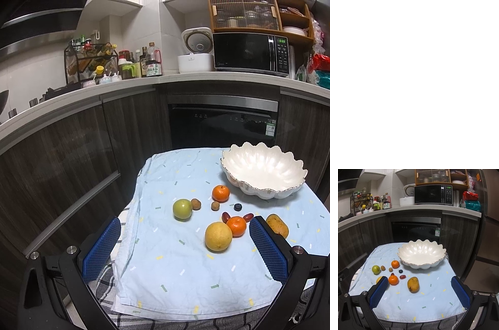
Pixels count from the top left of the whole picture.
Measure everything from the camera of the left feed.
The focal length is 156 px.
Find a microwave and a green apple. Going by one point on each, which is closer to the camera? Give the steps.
Microwave: pixel (250, 53), depth ≈ 61.3 cm
Green apple: pixel (182, 209), depth ≈ 34.1 cm
Compare the depths: 34.1 < 61.3
Closer: green apple
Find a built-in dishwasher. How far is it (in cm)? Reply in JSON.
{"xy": [222, 124], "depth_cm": 75.1}
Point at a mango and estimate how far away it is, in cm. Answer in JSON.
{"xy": [277, 225], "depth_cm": 27.6}
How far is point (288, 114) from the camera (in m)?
0.561
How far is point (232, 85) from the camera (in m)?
0.619
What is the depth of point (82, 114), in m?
0.446
